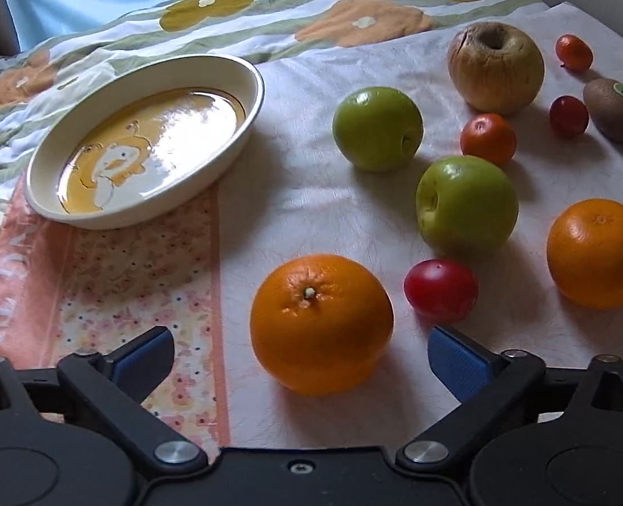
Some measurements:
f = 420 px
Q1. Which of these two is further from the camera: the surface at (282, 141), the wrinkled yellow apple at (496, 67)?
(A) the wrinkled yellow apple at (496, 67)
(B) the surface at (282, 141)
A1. (B) the surface at (282, 141)

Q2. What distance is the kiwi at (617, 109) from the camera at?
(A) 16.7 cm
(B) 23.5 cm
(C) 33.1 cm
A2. (B) 23.5 cm

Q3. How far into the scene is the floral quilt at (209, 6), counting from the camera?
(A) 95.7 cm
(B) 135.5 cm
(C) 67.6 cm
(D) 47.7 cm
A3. (A) 95.7 cm

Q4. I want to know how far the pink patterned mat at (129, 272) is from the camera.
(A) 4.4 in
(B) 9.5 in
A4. (B) 9.5 in

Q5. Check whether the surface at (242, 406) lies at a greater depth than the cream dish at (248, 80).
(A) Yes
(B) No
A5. (B) No

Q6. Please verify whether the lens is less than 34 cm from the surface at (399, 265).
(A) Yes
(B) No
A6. (A) Yes

